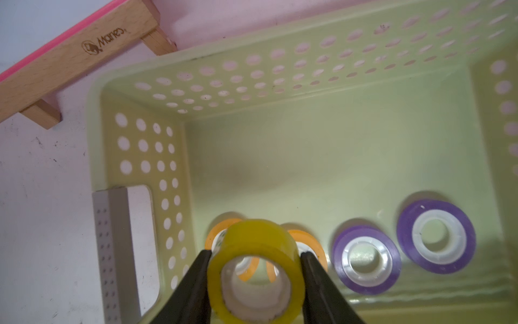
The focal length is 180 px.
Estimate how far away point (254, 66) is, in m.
0.12
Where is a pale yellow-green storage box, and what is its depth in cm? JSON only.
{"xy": [301, 123], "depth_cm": 17.2}
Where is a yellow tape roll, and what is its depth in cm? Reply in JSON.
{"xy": [243, 303], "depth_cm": 8.7}
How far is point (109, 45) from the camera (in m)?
0.14
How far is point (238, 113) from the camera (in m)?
0.18
